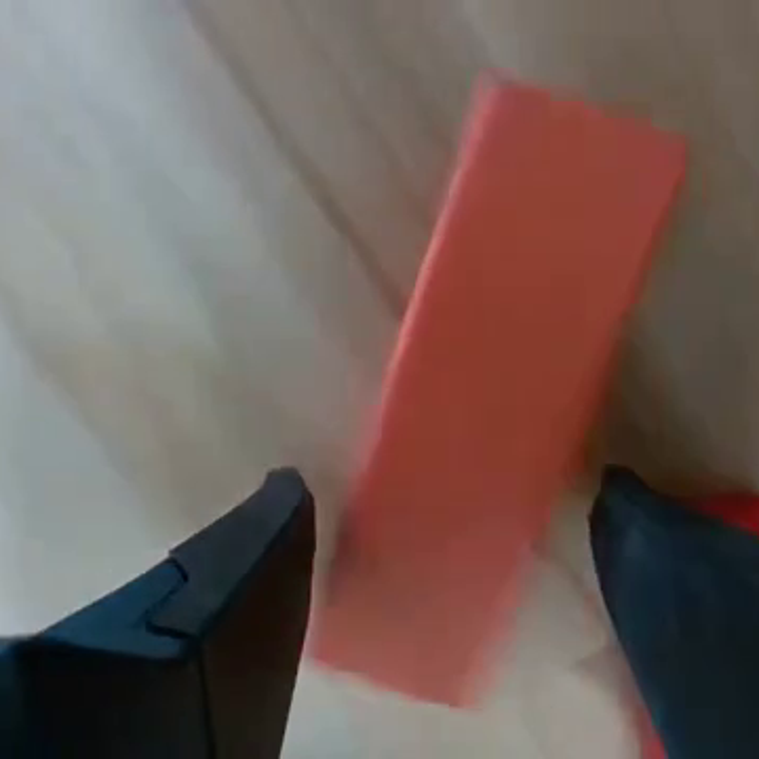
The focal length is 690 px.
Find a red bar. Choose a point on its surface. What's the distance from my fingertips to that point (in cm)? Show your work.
Where the fingertips would meet: at (451, 505), depth ~ 11.0 cm
Red bar: at (509, 380), depth ~ 9.9 cm
Ahead = object depth - fingertip depth = 9.9 - 11.0 = -1.1 cm
Right of the fingertips ~ 0.7 cm
Down from the fingertips ~ -2.0 cm
Straight-line distance = sqrt(ahead**2 + right**2 + down**2) = sqrt((-1.1)**2 + 0.7**2 + (-2.0)**2) = 2.4 cm
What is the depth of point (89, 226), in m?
0.108
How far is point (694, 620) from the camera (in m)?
0.075
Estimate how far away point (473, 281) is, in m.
0.096
